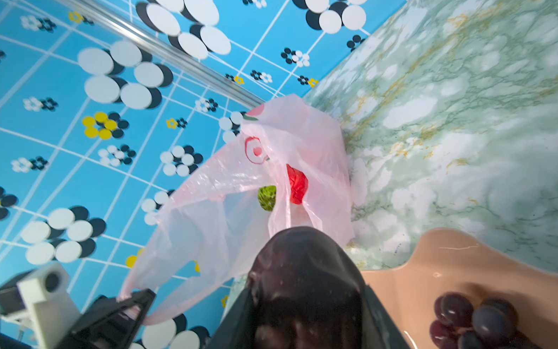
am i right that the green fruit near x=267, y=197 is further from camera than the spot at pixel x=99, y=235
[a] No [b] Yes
a

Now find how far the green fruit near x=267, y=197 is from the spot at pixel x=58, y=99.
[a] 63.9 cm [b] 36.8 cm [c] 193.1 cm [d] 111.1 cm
a

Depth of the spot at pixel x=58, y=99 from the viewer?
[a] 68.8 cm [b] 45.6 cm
a

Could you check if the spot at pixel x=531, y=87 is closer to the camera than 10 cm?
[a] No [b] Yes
a

